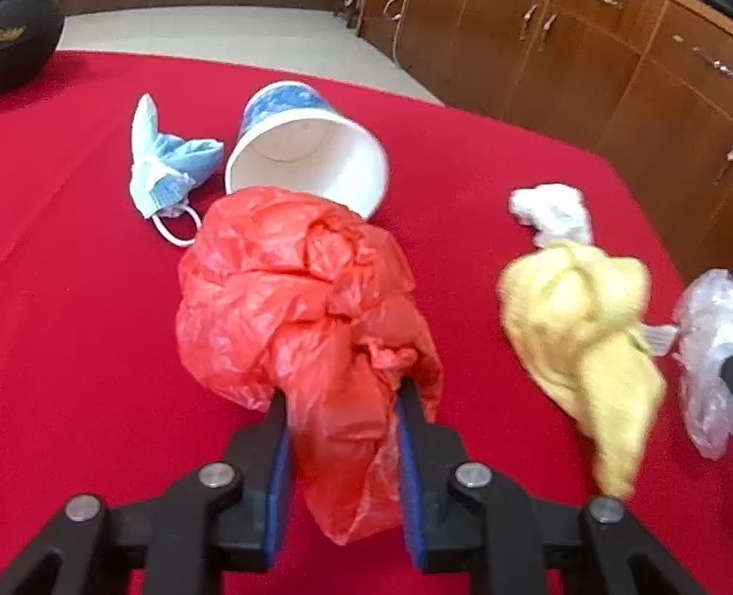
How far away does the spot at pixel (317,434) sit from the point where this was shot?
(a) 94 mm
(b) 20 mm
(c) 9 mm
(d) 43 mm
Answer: (a) 94 mm
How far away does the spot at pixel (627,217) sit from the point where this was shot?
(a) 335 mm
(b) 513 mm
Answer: (a) 335 mm
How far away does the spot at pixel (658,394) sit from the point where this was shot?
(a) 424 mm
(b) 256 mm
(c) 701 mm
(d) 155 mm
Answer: (d) 155 mm
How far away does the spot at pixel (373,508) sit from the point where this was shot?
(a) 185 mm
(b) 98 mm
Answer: (b) 98 mm
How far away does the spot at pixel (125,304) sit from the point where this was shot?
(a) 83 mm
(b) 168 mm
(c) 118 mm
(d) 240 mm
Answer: (b) 168 mm
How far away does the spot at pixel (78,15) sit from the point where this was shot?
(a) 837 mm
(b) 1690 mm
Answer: (b) 1690 mm
